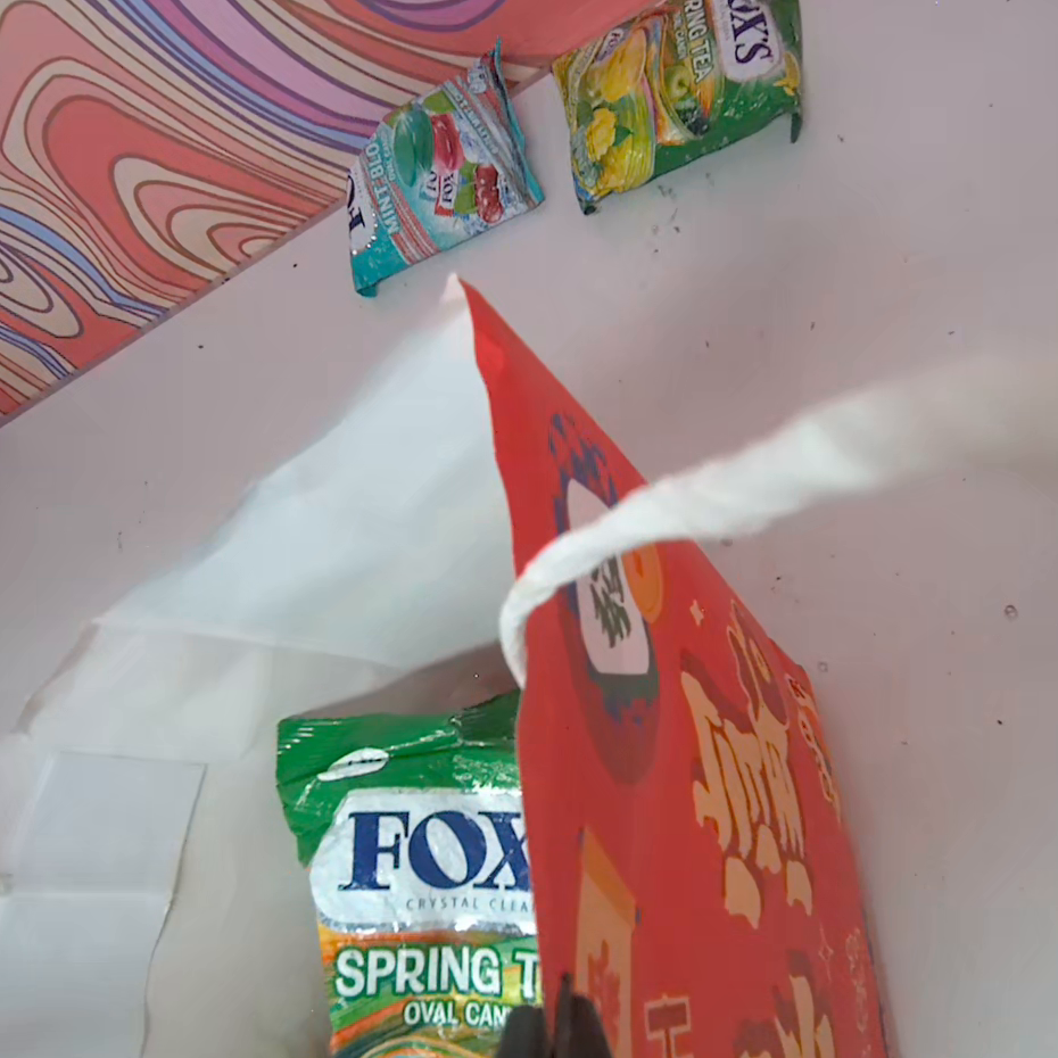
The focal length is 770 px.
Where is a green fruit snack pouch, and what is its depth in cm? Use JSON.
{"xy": [441, 178], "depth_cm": 52.9}
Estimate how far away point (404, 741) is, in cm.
22.0
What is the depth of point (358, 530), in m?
0.170
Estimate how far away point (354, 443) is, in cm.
14.8
